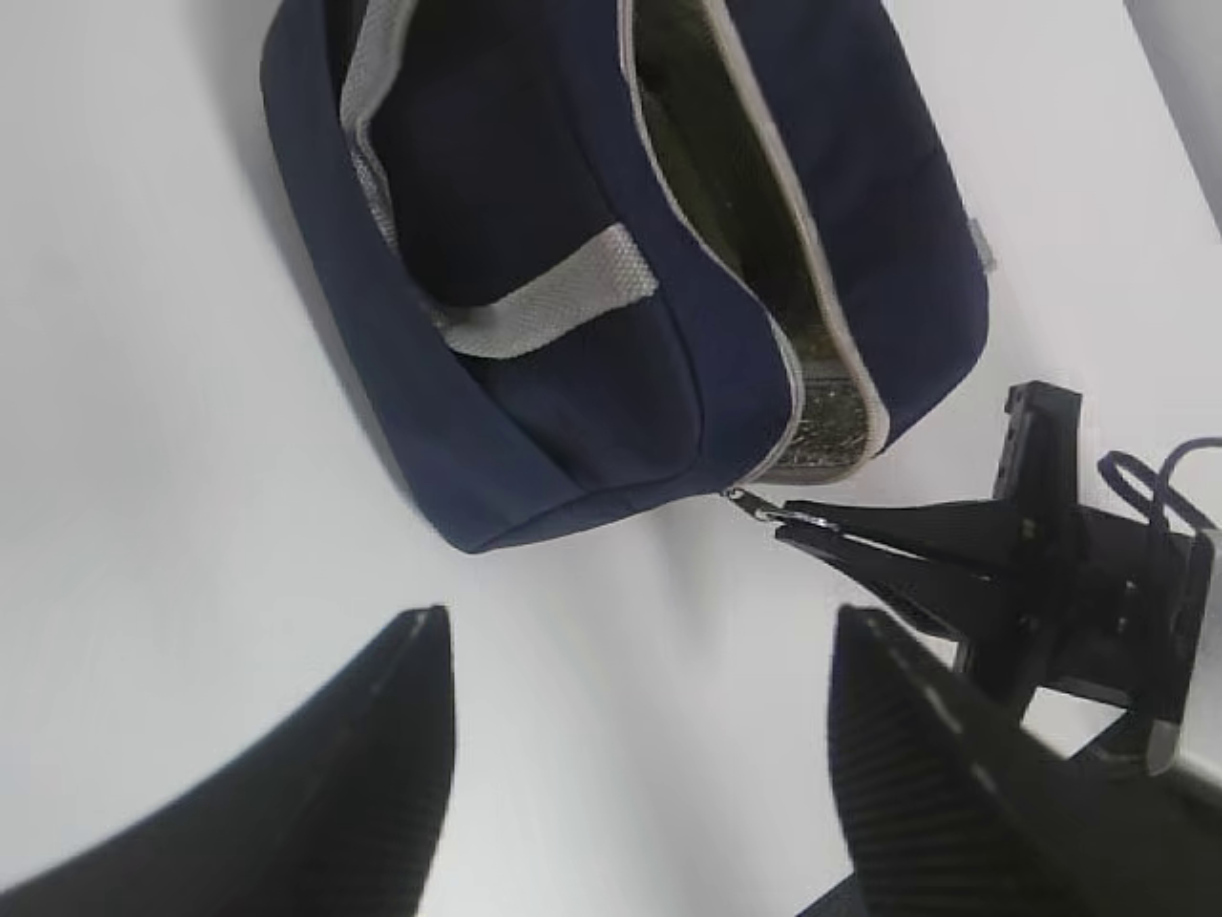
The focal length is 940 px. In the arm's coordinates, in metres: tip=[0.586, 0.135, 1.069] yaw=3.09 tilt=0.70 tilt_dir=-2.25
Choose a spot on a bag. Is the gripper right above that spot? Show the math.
Bag: pixel (642, 249)
Spot straight below the gripper: (290, 628)
Offset right in the picture ~ 0.054 m
Offset up in the picture ~ 0.105 m
Picture right, in the arm's axes = (cos(yaw), sin(yaw)) = (cos(3.09), sin(3.09)) = (-0.999, 0.052)
Picture up, in the arm's axes = (-sin(yaw), cos(yaw)) = (-0.052, -0.999)
Move = offset right * picture right + offset up * picture up = 0.054 * (-0.999, 0.052) + 0.105 * (-0.052, -0.999) = (-0.059, -0.102) m
New position = tip + move = (0.586, 0.135) + (-0.059, -0.102) = (0.527, 0.033) m
Distance to move = sqrt((-0.059)**2 + (-0.102)**2) = 0.118 m
Lined up (within 0.02 m)? 0.118 >= 0.02, so no
